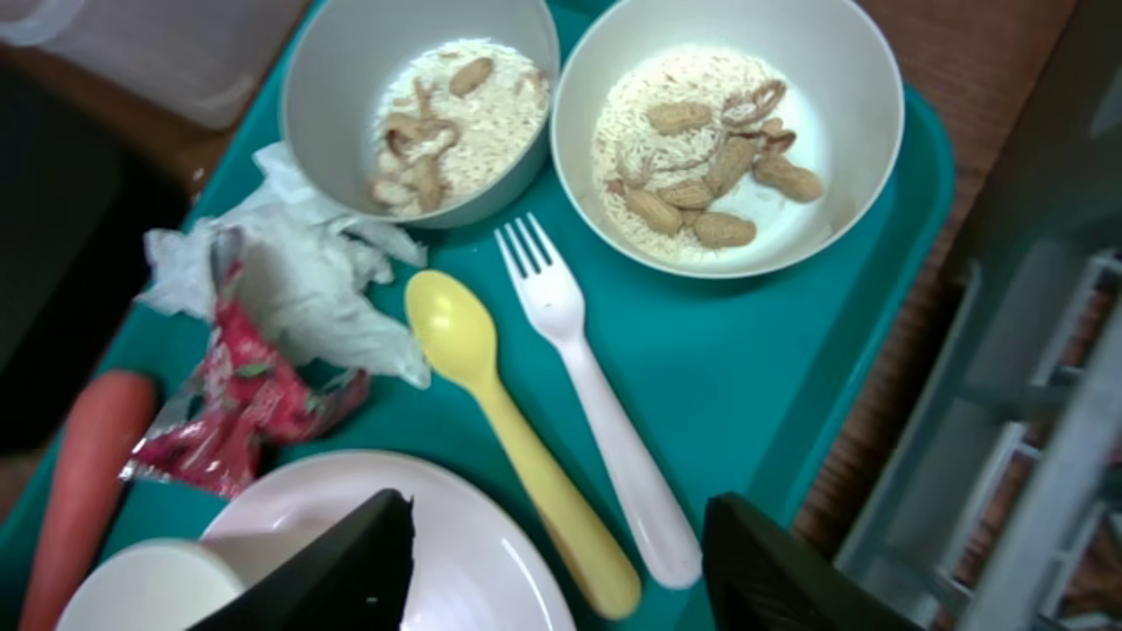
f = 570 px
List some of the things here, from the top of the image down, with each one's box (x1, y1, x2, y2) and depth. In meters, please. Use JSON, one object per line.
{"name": "white bowl", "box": [550, 0, 905, 279], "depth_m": 0.217}
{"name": "clear plastic container", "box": [0, 0, 309, 128], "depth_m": 0.269}
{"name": "white bowl", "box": [280, 0, 559, 228], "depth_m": 0.258}
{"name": "teal tray", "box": [0, 56, 954, 631], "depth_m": 0.227}
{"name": "peanut", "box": [449, 58, 494, 98], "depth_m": 0.260}
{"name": "peanut", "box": [647, 102, 712, 135], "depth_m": 0.229}
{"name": "peanut", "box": [705, 137, 757, 196], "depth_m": 0.226}
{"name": "crumpled white tissue", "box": [137, 142, 431, 387], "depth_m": 0.242}
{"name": "peanut", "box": [754, 154, 824, 203], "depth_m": 0.226}
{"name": "peanut", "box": [414, 154, 444, 212], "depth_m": 0.249}
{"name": "peanut", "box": [370, 177, 414, 207], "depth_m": 0.261}
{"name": "peanut", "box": [657, 179, 714, 210], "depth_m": 0.226}
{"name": "peanut", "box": [626, 189, 682, 235], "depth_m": 0.227}
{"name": "peanut", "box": [692, 212, 757, 249], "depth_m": 0.224}
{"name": "red candy wrapper", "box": [123, 231, 368, 498], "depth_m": 0.205}
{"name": "yellow spoon", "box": [405, 272, 640, 619], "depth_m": 0.243}
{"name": "white bowl", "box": [56, 540, 245, 631], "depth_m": 0.169}

